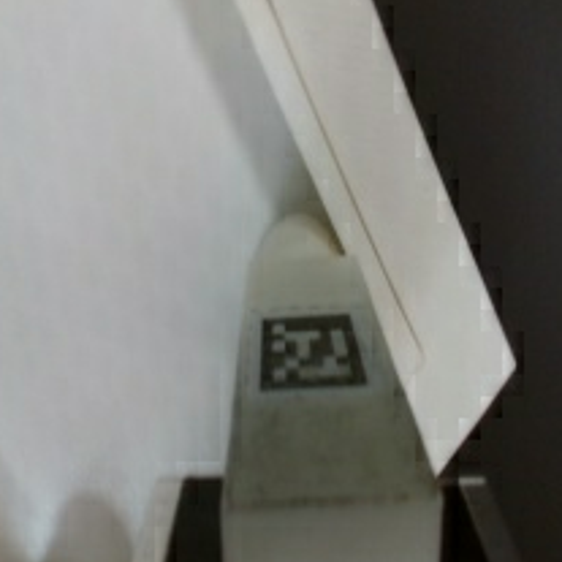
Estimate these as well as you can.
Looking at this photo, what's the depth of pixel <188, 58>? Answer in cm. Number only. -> 13.7
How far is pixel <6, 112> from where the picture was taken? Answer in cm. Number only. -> 13.8
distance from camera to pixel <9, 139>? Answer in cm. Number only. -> 13.9
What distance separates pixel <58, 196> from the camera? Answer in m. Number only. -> 0.142
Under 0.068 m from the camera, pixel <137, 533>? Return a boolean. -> False
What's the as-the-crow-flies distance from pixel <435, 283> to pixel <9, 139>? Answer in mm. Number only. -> 135
